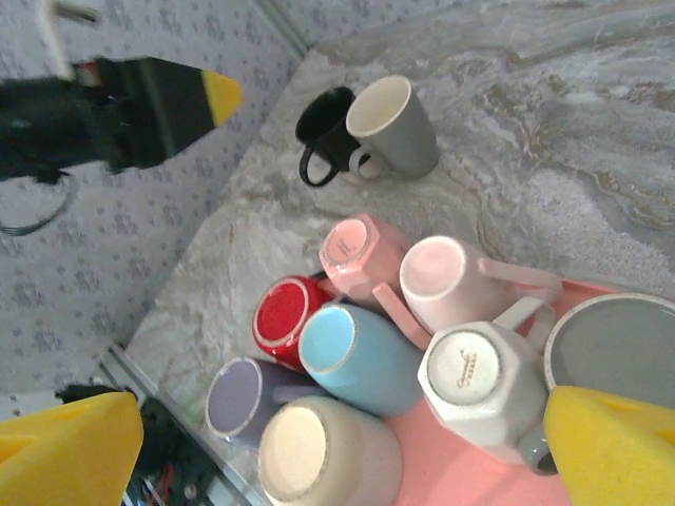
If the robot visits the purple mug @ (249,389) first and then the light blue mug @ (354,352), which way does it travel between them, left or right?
Right.

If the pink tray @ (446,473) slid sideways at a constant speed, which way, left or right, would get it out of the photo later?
Left.

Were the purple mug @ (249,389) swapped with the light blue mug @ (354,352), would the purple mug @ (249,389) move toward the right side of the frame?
Yes.

